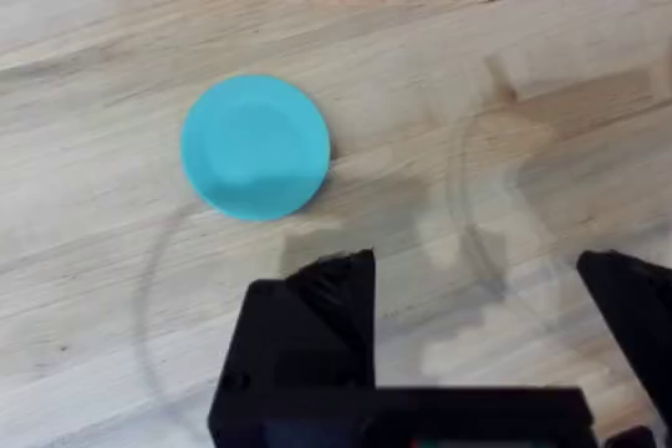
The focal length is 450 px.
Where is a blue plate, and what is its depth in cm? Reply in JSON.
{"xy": [255, 132], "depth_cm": 36.2}
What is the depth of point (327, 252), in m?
0.377
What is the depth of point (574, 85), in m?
0.408
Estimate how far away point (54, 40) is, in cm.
34.5
